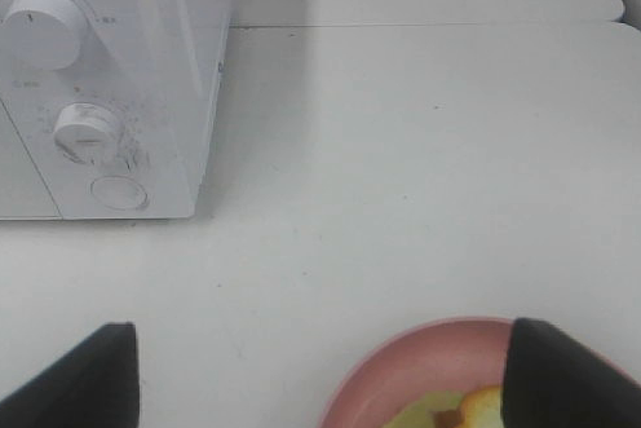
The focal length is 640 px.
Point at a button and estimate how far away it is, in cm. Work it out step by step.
Position in the image: (119, 193)
Opposite edges: (92, 193), (146, 193)
Span in pixels = 146 − 92 = 54 px
Actual span ≈ 3.6 cm
Depth = focal length × actual span ÷ span in pixels = 640 × 3.6 ÷ 54 = 42.7 cm
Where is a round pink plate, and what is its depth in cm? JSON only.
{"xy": [458, 354], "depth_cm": 38.9}
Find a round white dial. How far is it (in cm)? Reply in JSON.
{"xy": [44, 25], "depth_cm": 31.3}
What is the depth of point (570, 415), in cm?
9.5
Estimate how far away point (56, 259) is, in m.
0.457
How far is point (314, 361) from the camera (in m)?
0.404
